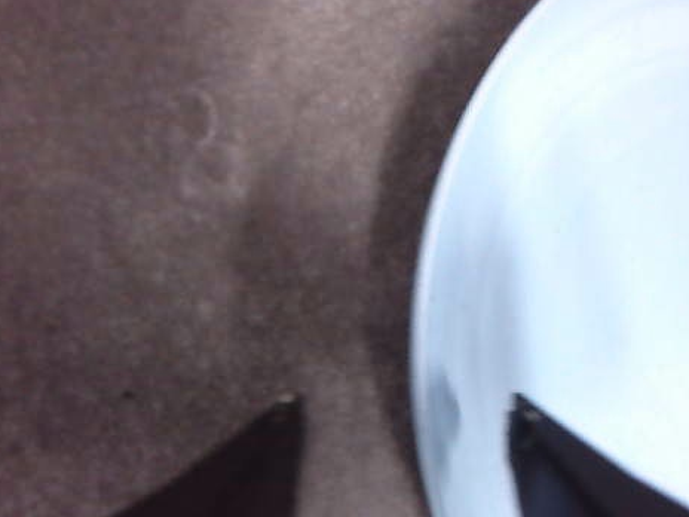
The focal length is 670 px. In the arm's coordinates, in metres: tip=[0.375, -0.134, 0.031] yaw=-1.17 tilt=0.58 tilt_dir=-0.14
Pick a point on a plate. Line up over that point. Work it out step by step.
Plate: pixel (646, 250)
Where the gripper would land: (375, 433)
Offset right in the image ≈ 0.068 m
Offset up in the image ≈ 0.043 m
Image right, in the arm's axes = (cos(yaw), sin(yaw)) = (cos(-1.17), sin(-1.17)) = (0.390, -0.921)
Image up, in the arm's axes = (-sin(yaw), cos(yaw)) = (0.921, 0.390)
Move = offset right * image right + offset up * image up = 0.068 * (0.390, -0.921) + 0.043 * (0.921, 0.390) = (0.066, -0.046) m
Target = tip + move = (0.375, -0.134) + (0.066, -0.046) = (0.441, -0.180) m
Distance to move = sqrt(0.066^2 + (-0.046)^2) = 0.080 m
Lined up already (within 0.02 m)? 0.080 >= 0.02, so no
